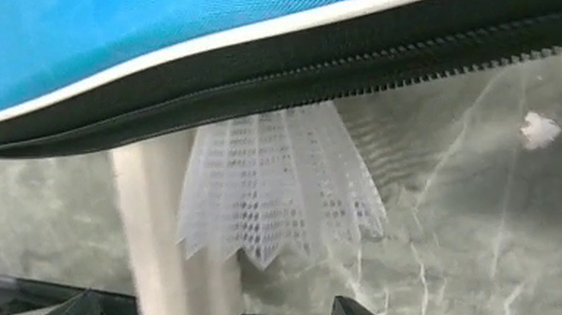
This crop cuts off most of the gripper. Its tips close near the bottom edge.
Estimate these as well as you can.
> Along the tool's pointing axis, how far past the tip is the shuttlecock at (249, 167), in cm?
3.0 centimetres
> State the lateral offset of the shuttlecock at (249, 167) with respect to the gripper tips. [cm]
Right: 0.8 centimetres
